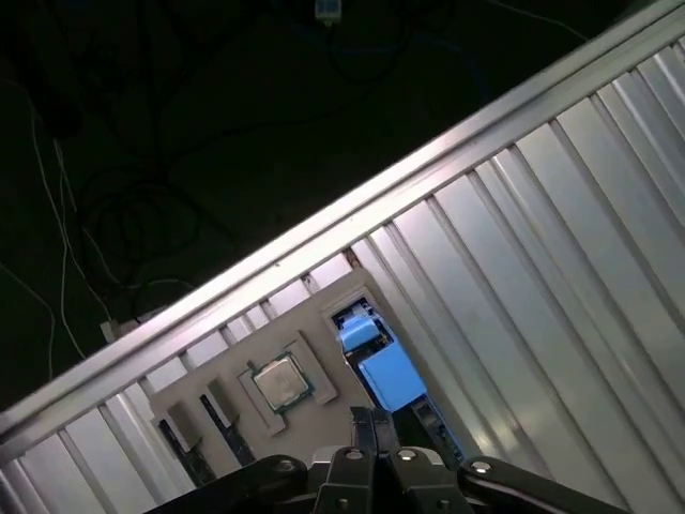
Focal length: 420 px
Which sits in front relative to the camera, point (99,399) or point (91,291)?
Point (99,399).
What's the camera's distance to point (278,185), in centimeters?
Roughly 120 cm.
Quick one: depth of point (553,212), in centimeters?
Roughly 35 cm.
